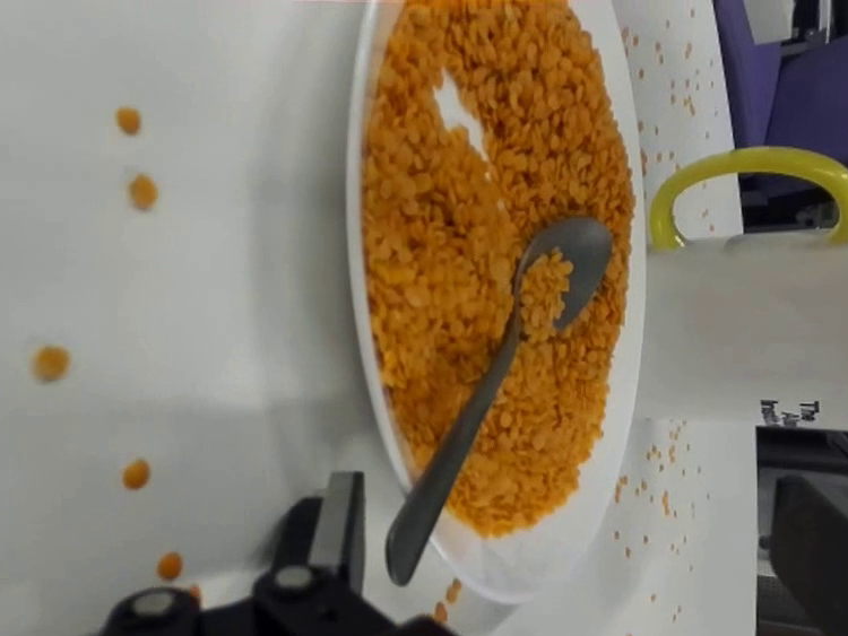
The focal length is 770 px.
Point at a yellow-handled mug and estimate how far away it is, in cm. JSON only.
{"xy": [769, 301], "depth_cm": 28.9}
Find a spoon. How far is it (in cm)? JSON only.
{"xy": [578, 235], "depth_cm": 22.3}
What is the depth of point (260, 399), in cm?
13.8
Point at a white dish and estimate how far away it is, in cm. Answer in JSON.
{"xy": [508, 566], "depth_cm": 20.2}
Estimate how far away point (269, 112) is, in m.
0.137
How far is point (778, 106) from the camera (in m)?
1.537
